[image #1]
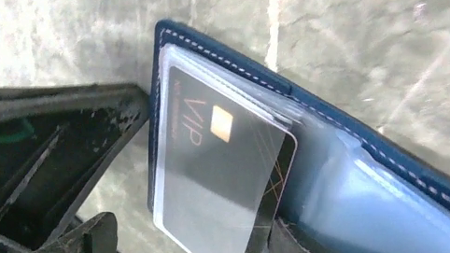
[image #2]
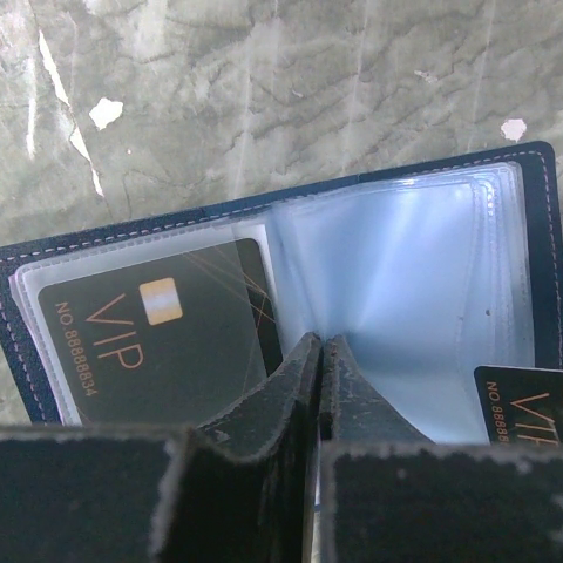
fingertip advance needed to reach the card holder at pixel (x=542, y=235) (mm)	26
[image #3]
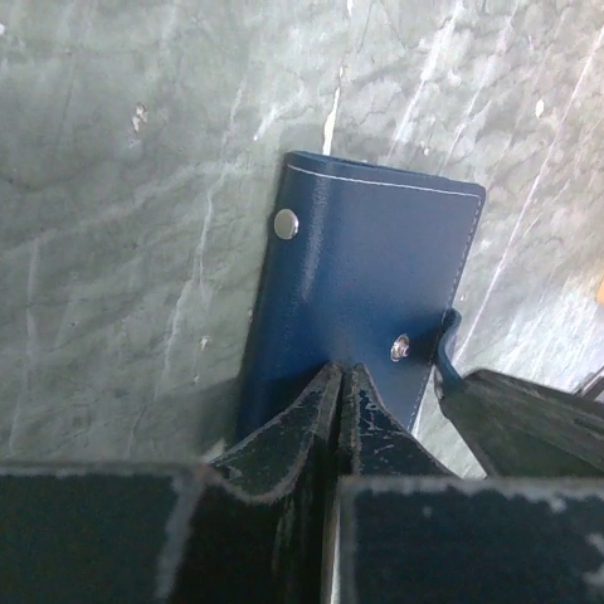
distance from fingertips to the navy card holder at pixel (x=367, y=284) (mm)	24
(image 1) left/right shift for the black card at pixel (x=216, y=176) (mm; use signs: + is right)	+9
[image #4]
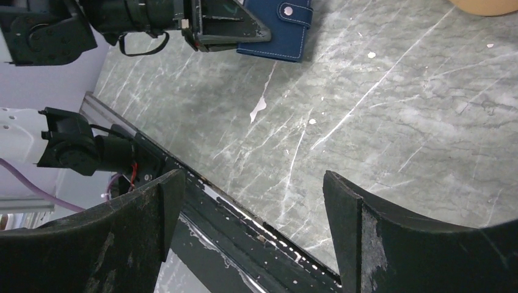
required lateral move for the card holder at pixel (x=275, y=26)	right
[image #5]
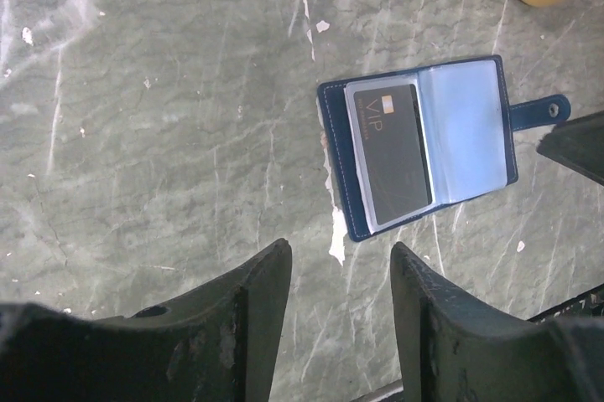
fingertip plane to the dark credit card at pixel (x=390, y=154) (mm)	95
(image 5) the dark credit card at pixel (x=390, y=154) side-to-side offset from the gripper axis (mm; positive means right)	+29
